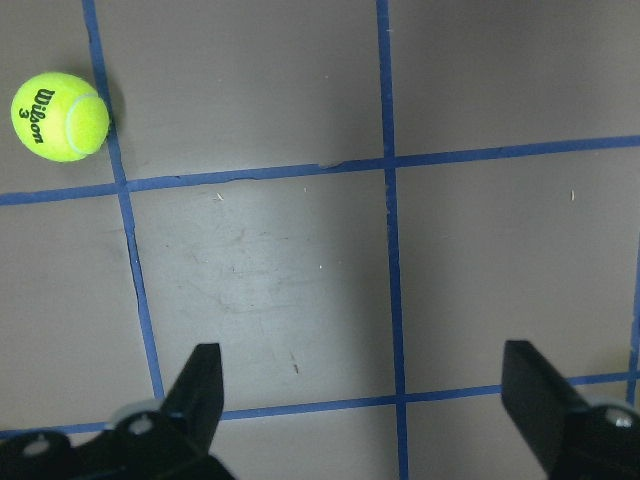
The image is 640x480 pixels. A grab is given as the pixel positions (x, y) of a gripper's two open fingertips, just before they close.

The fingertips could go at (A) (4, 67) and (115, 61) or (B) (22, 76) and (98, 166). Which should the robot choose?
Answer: B

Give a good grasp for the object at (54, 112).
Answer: [[59, 58], [71, 174]]

